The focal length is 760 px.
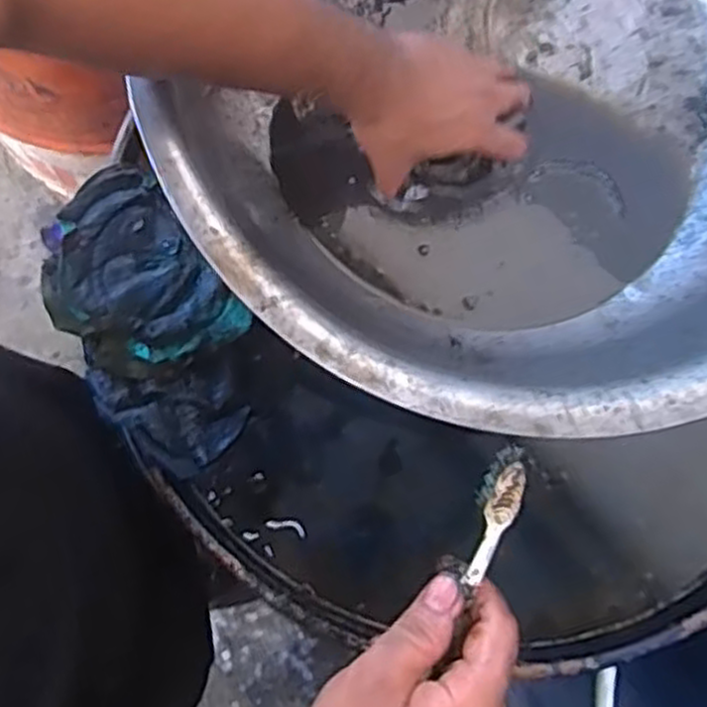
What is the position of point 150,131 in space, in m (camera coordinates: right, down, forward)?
(-0.120, -0.131, 0.423)

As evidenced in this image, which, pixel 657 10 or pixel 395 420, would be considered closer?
pixel 657 10

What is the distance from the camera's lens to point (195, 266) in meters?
0.546

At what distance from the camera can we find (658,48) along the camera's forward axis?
606 millimetres

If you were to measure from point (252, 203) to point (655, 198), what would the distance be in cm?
31.1

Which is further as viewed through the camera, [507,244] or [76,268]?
[507,244]

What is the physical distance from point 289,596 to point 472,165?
327mm

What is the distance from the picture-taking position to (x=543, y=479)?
1.919 ft

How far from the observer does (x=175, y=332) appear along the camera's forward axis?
532mm

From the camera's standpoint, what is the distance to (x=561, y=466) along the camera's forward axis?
1.920 ft

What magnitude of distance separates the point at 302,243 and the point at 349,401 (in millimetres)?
211

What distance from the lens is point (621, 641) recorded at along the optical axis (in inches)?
22.04

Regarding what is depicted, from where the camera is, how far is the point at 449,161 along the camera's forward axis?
566 mm

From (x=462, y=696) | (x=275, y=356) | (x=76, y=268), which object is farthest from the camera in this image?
(x=275, y=356)

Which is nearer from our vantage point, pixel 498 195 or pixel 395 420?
pixel 498 195

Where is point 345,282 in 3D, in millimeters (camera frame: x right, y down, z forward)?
(-7, -55, 558)

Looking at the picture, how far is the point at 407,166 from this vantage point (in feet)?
1.707

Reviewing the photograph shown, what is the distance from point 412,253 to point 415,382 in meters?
0.155

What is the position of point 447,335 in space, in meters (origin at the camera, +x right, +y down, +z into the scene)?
(0.065, -0.017, 0.555)

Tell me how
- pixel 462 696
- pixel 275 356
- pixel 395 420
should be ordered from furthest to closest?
pixel 395 420 → pixel 275 356 → pixel 462 696

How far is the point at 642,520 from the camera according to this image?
1.916 ft

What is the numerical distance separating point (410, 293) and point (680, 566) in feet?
0.856

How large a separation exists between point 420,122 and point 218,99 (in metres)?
0.154
